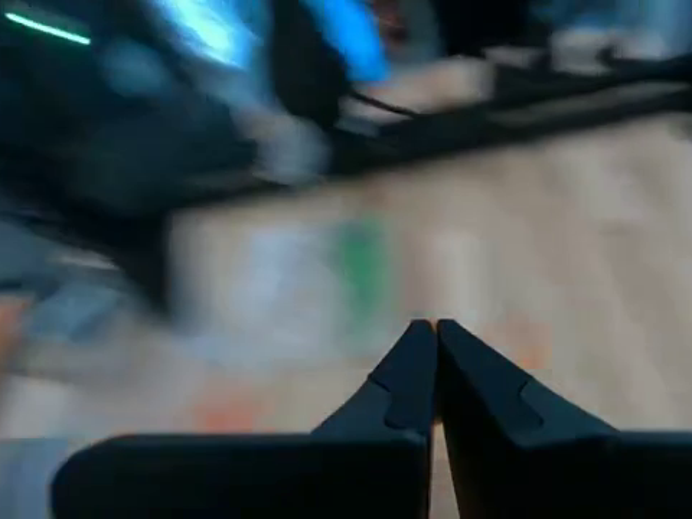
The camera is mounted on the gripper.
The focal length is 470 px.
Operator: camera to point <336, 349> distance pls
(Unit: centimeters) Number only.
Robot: 39.8
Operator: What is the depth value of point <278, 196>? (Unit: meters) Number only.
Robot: 0.548
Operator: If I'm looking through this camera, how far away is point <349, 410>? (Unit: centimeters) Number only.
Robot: 6.4
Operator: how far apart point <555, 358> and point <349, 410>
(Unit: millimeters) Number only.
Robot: 314
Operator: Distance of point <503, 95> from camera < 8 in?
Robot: nope
